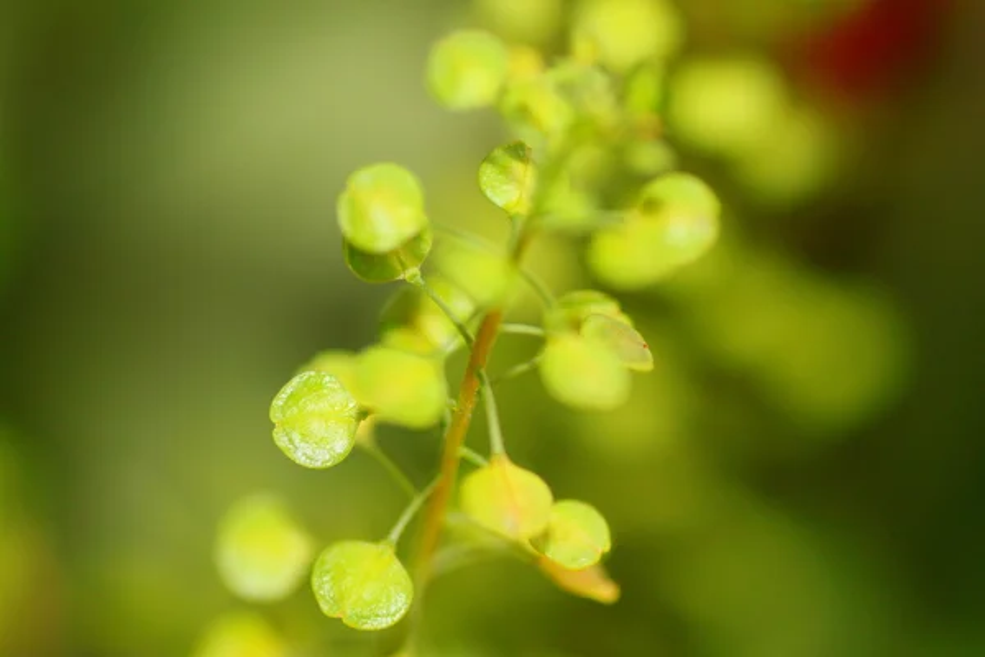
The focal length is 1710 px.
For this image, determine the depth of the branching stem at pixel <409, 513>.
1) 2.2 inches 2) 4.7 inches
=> 1) 2.2 inches
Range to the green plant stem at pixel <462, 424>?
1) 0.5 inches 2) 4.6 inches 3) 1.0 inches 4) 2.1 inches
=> 4) 2.1 inches
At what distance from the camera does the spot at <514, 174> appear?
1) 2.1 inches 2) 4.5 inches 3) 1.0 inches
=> 1) 2.1 inches
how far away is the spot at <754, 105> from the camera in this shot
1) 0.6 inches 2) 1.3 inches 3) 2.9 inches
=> 3) 2.9 inches
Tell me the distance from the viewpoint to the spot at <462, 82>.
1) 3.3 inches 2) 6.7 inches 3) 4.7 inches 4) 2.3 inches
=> 4) 2.3 inches
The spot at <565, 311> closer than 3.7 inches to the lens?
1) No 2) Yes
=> 2) Yes
